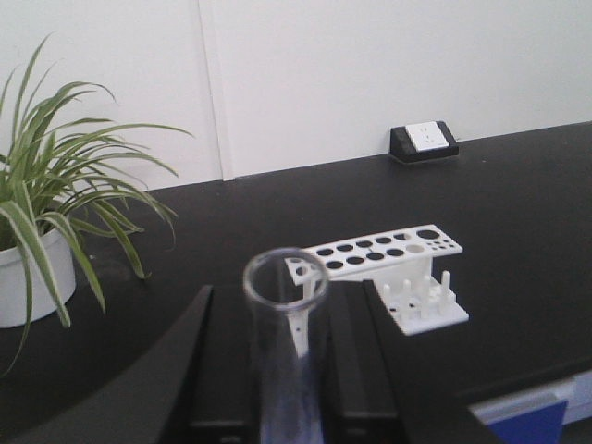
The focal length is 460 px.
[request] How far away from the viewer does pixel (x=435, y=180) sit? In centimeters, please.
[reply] about 102.5 centimeters
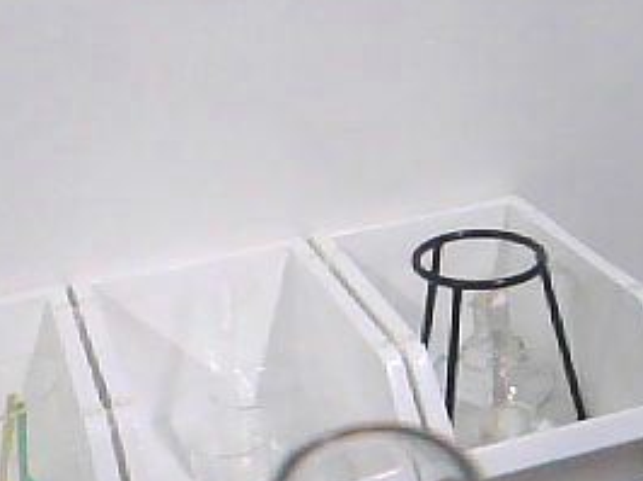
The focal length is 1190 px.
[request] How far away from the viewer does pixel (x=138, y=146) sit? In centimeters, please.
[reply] about 75.8 centimeters
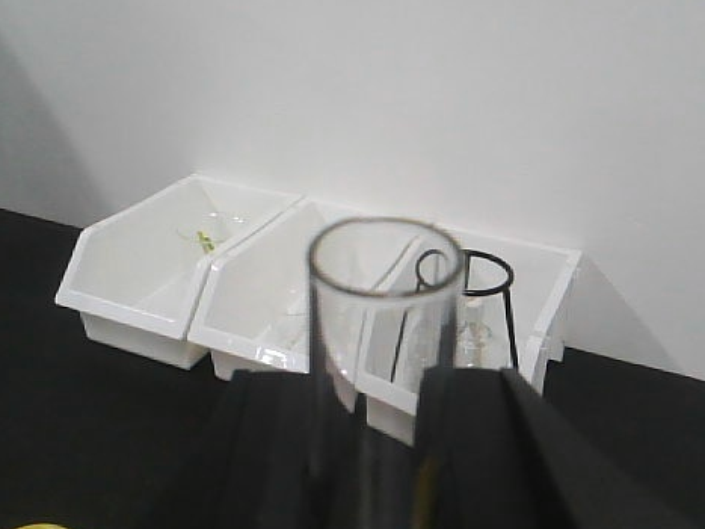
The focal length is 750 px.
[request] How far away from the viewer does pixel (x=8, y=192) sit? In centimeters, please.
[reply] about 109.7 centimeters
